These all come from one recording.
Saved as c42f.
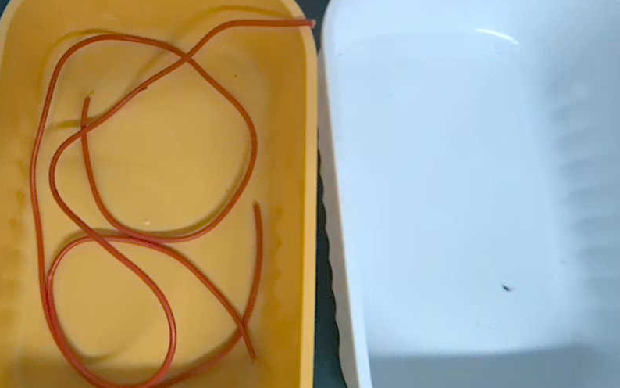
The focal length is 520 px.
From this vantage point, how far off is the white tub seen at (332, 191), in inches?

In this image, the depth of the white tub seen at (332, 191) is roughly 10.6in.

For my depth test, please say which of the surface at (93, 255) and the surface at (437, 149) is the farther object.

Of the surface at (93, 255) and the surface at (437, 149), the more distant from the viewpoint is the surface at (437, 149).

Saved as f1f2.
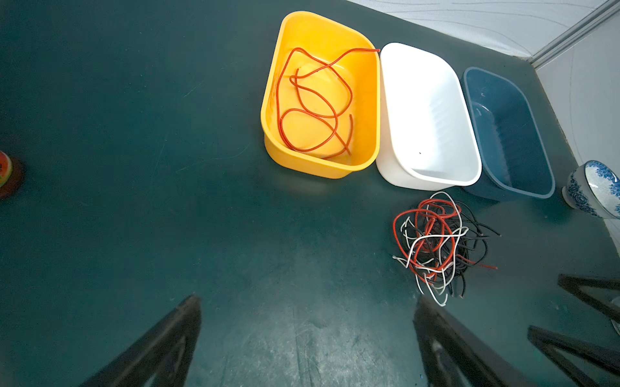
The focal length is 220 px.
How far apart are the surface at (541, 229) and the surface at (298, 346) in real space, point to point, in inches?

Straight-line distance, the surface at (541, 229) to the surface at (298, 346): 20.4in.

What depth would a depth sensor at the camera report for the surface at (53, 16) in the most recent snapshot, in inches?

Along the camera's viewing axis, the surface at (53, 16) in the most recent snapshot is 11.8in out.

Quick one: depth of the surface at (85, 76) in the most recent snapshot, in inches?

The surface at (85, 76) in the most recent snapshot is at a depth of 11.3in.

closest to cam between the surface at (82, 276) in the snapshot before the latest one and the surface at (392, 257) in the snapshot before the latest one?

In the depth comparison of the surface at (82, 276) in the snapshot before the latest one and the surface at (392, 257) in the snapshot before the latest one, the closer one is the surface at (82, 276) in the snapshot before the latest one.

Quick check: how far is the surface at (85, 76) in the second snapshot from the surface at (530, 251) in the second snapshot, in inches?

Going straight from the surface at (85, 76) in the second snapshot to the surface at (530, 251) in the second snapshot covers 30.0in.

